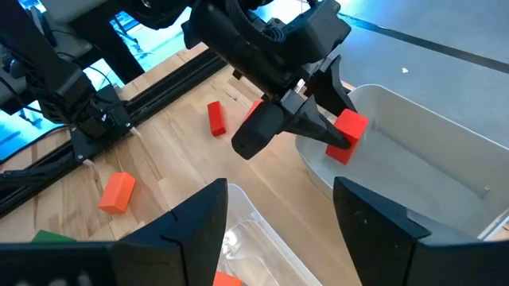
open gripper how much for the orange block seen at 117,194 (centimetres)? 3.9 cm
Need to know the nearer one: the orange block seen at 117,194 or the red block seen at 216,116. the orange block
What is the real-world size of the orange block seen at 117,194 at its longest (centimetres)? 6.7 cm
